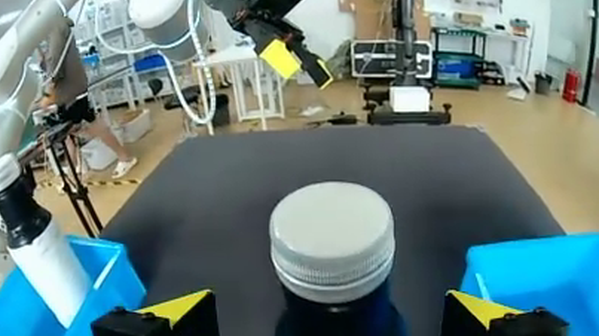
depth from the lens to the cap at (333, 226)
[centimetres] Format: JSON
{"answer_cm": 9.4}
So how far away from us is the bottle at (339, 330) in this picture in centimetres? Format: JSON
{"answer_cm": 10.3}
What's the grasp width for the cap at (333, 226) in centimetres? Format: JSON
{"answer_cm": 3.8}
